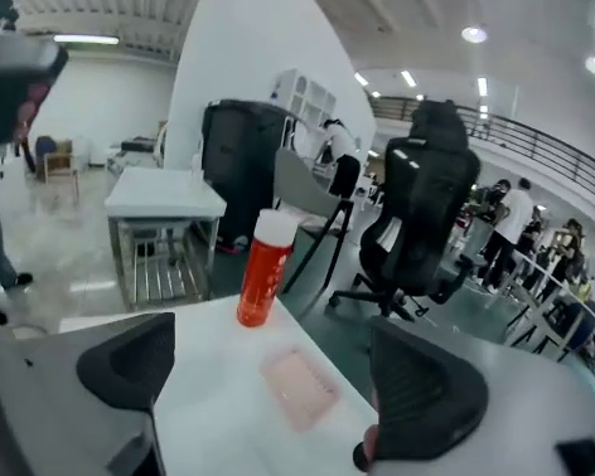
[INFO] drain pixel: Can't see any drain.
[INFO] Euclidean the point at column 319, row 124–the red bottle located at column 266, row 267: 2.915 meters.
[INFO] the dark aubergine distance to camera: Not found.
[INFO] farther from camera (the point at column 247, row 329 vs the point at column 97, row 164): The point at column 97, row 164.
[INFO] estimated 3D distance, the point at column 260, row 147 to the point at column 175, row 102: 0.742 meters.
